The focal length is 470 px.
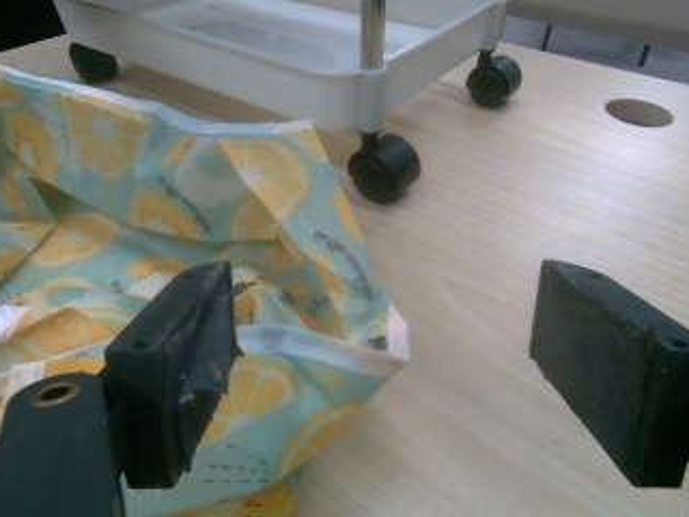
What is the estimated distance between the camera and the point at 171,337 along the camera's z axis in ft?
0.234

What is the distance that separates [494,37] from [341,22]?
0.490 feet

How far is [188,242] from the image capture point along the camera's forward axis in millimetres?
226

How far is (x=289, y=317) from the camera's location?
0.167 meters

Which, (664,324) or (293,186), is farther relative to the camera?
(293,186)

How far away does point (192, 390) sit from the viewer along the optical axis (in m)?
0.078

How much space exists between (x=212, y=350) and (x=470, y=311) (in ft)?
0.547

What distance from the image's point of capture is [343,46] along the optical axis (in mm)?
394

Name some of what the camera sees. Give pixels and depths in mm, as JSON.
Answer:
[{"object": "lemon-print bag", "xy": [100, 192], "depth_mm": 233}]

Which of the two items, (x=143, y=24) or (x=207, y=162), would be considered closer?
(x=207, y=162)

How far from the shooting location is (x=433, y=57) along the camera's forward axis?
0.977 ft

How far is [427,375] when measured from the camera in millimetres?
204

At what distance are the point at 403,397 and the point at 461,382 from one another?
27 millimetres

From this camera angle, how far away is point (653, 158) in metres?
0.330

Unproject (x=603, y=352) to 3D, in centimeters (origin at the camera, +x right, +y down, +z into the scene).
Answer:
(4.4, 1.6, 7.9)

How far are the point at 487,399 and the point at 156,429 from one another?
6.18 inches

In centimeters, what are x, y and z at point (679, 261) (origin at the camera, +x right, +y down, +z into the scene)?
(18.2, 0.2, 25.4)
